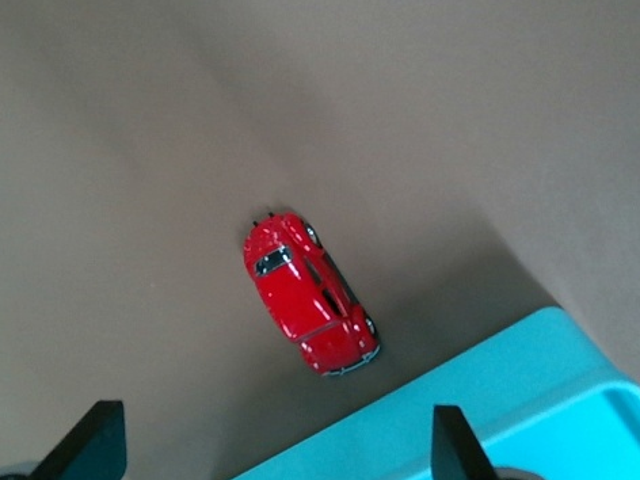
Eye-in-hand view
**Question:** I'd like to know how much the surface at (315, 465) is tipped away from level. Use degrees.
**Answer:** 87 degrees.

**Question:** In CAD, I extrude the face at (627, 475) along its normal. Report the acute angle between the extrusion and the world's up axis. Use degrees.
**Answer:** 2 degrees.

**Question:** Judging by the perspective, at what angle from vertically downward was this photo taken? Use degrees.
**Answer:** 20 degrees.

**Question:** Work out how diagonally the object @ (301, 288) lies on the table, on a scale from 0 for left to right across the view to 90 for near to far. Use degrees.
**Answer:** 57 degrees.

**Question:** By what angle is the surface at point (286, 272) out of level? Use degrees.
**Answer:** 5 degrees.

